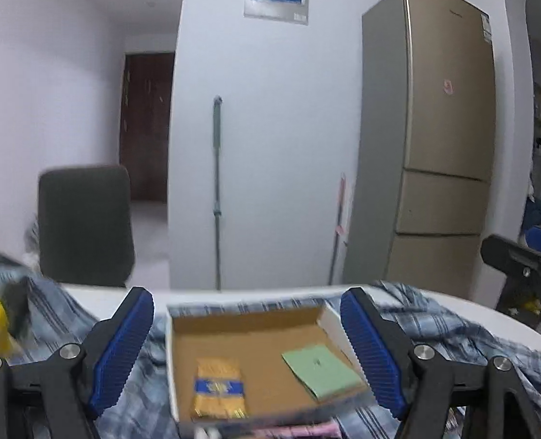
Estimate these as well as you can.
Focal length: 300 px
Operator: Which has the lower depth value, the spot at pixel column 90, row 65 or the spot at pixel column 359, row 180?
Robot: the spot at pixel column 359, row 180
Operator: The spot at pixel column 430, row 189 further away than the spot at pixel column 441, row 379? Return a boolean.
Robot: true
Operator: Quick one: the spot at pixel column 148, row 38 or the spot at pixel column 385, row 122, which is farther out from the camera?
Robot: the spot at pixel column 148, row 38
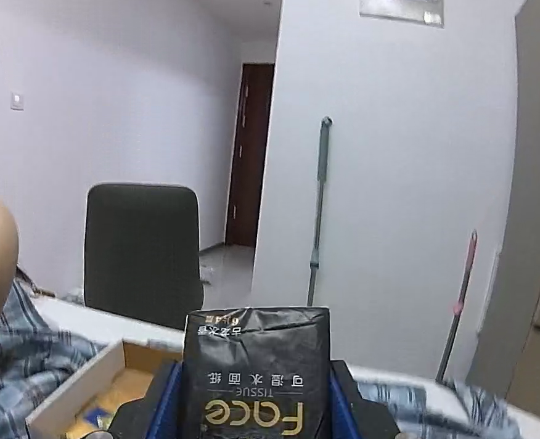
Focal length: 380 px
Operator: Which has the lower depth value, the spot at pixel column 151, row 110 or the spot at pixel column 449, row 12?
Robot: the spot at pixel column 449, row 12
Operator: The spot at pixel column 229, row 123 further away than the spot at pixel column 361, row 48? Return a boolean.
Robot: true
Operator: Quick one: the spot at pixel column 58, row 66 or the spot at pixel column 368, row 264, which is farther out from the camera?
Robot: the spot at pixel column 58, row 66
